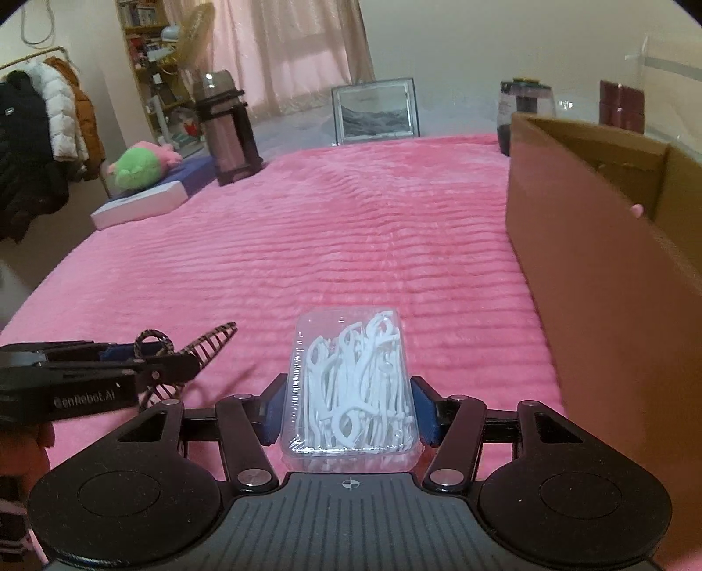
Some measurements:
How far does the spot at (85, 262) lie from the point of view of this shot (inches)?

roughly 22.3in

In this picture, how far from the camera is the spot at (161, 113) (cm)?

roughly 141.3cm

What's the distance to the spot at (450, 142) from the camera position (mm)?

roughly 630mm

